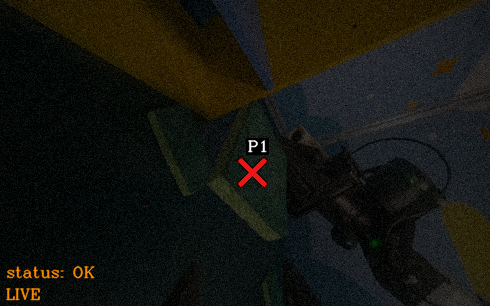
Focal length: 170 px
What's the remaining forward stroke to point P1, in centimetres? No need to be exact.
4
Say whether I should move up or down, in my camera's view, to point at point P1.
up
